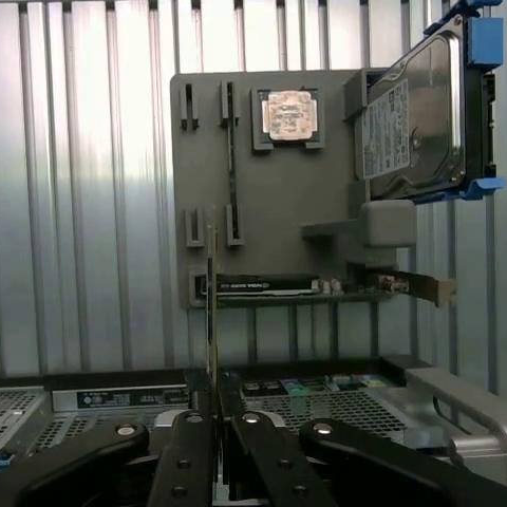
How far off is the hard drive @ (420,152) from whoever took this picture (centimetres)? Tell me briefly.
From the viewpoint of this photo, the hard drive @ (420,152) is 27.9 centimetres away.
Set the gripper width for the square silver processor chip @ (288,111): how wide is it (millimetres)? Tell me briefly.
The real width of the square silver processor chip @ (288,111) is roughly 48 millimetres.
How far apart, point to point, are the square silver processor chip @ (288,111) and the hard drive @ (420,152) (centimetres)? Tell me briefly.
Between the square silver processor chip @ (288,111) and the hard drive @ (420,152), the distance is 12.9 centimetres.
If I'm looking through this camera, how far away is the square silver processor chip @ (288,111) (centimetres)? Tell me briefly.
The camera sees the square silver processor chip @ (288,111) at a depth of 36.9 centimetres.
